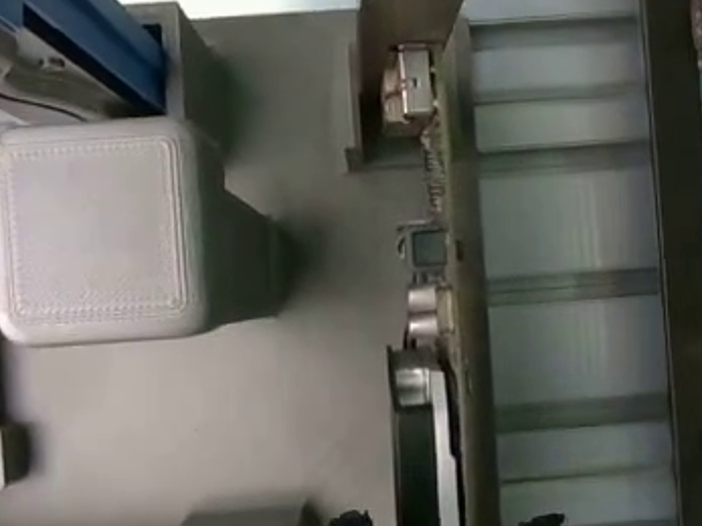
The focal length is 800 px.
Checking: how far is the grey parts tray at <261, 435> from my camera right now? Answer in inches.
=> 9.6in
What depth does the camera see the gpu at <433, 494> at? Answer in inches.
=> 6.5in
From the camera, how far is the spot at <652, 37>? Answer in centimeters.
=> 22.8cm
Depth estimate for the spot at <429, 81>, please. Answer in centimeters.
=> 16.4cm
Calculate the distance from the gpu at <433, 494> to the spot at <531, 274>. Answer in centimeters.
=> 10.1cm
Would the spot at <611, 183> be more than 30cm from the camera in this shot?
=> no
